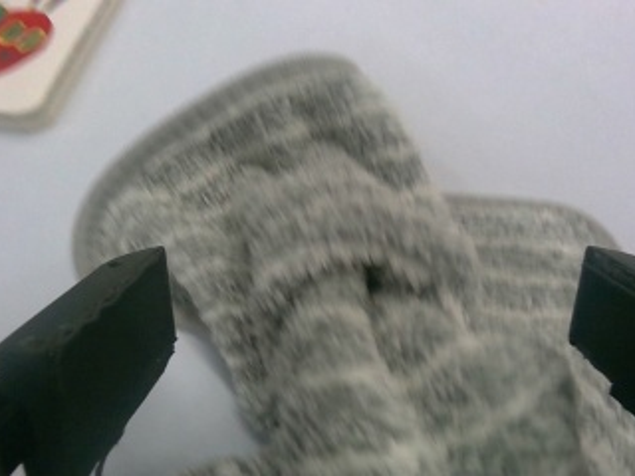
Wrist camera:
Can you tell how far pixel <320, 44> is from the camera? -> Roughly 21.7 cm.
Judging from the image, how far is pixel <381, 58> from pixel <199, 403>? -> The distance is about 17.6 cm.
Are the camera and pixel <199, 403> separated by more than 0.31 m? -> no
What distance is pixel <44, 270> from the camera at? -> It's roughly 15.7 cm from the lens.
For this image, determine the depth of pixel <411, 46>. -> Roughly 21.9 cm.
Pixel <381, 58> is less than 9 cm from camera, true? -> no
